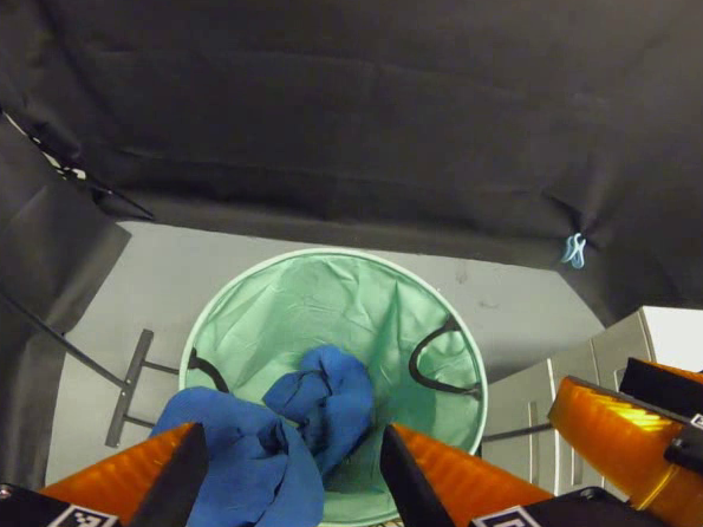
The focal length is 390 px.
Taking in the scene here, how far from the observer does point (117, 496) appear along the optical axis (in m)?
0.072

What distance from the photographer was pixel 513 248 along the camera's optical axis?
1028mm

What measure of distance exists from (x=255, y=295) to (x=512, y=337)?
2.577 feet

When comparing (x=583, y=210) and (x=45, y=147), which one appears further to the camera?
(x=583, y=210)

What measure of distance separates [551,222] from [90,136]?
3.882 feet

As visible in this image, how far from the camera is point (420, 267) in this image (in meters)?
1.028

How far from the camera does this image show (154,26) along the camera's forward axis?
1.505 ft

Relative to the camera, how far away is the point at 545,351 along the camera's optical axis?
95.7 centimetres

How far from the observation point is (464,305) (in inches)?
38.96

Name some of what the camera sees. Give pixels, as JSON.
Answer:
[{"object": "round green laundry hamper", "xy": [304, 301]}, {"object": "blue garment", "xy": [268, 450]}, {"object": "grey cabinet", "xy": [587, 372]}]

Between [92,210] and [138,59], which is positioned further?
[92,210]

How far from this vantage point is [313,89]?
0.619 m

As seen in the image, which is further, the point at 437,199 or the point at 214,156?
the point at 437,199

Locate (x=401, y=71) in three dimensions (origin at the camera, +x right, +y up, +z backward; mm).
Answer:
(98, 383, -586)

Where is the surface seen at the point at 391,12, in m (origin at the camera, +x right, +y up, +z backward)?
(0.082, 0.459, -0.482)

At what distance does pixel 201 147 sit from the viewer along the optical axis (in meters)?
0.727

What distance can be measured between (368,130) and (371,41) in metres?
0.212

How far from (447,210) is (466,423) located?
65.2 cm
